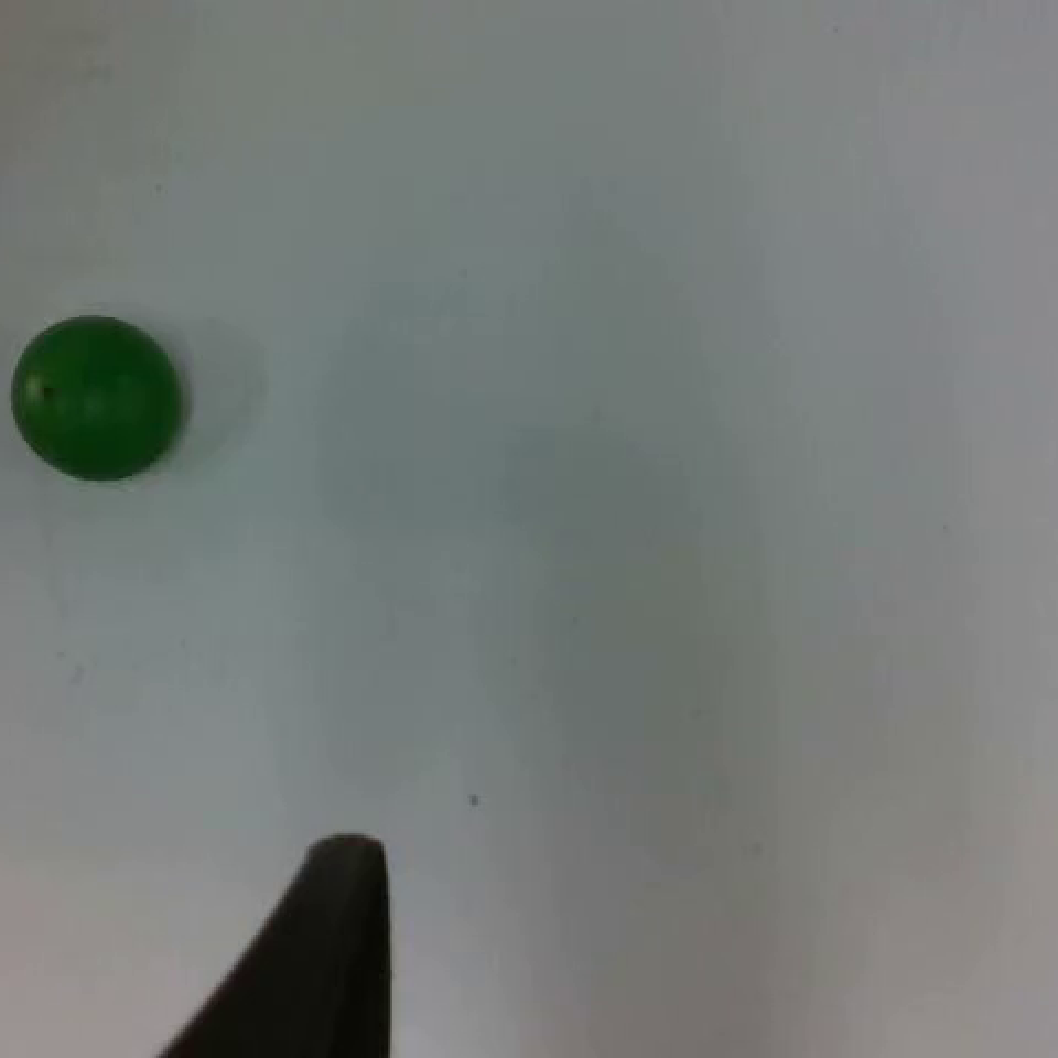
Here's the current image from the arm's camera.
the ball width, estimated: 4.5 cm
